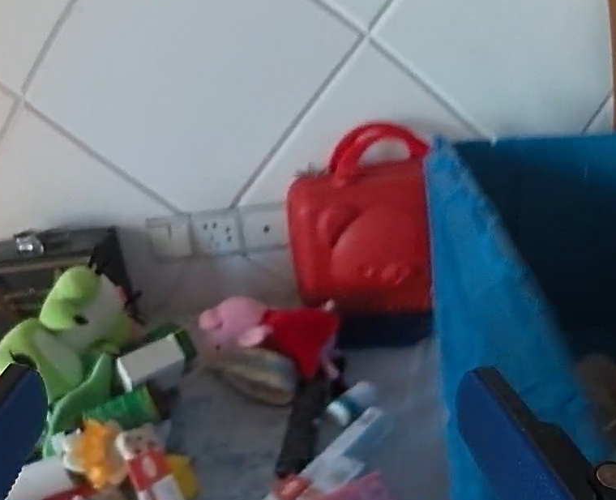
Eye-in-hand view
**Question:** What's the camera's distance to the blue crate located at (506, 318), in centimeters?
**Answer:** 25.8 cm from the camera.

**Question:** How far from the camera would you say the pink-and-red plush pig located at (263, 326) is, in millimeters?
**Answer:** It's roughly 637 mm from the lens.

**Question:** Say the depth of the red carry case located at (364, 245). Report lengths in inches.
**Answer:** Its depth is about 27.5 in.

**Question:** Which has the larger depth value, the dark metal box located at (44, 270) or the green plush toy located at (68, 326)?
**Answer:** the dark metal box

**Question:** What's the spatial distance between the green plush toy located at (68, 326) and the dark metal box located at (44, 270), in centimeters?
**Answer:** Estimated: 21.2 cm.

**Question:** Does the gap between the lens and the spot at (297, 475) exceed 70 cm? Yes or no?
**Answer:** no

